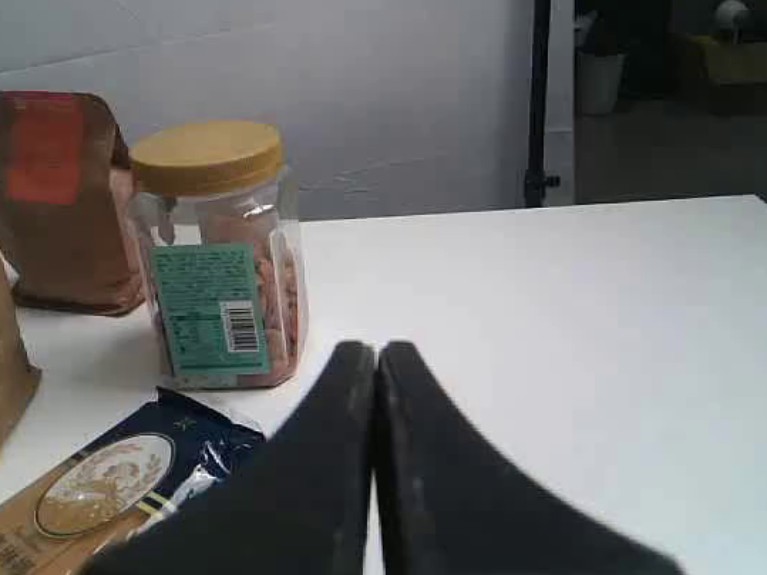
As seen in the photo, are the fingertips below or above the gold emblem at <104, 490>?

above

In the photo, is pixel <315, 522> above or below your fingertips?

below

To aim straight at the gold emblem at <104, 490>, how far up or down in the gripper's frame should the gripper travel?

down: 7.0 inches

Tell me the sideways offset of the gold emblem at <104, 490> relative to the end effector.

left: 5.2 inches

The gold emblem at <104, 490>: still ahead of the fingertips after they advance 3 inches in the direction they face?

yes

